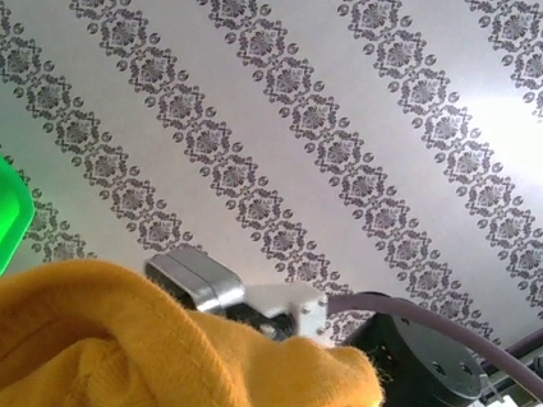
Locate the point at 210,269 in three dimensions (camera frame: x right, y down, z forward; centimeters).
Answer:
(-2.5, 2.7, 20.4)

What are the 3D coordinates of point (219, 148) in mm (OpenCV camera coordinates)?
(-73, -75, 687)

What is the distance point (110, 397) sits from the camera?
72 millimetres

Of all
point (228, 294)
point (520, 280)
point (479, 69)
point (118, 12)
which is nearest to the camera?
point (228, 294)

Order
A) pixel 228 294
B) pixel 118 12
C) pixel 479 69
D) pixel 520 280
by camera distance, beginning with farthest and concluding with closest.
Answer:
pixel 520 280 → pixel 479 69 → pixel 118 12 → pixel 228 294

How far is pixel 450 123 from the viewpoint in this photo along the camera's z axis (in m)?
0.702

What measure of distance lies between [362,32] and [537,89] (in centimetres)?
24.6

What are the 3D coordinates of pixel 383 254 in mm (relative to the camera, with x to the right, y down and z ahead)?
(160, 74, 747)

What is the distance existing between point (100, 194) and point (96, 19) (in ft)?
0.768

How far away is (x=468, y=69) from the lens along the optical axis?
683 mm

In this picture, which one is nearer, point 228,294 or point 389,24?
point 228,294

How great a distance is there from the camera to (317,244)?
735 millimetres

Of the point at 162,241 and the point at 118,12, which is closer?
the point at 118,12

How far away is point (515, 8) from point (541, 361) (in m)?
0.447

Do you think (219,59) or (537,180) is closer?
(219,59)

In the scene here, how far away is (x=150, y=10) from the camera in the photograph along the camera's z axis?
0.633 metres

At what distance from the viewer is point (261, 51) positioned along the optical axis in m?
0.657

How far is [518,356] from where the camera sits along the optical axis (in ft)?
2.573

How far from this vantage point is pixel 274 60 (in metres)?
0.661

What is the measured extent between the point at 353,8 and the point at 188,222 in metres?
0.358

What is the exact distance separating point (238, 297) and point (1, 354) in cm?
10.4

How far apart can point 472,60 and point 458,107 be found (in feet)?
0.201

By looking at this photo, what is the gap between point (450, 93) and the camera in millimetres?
690
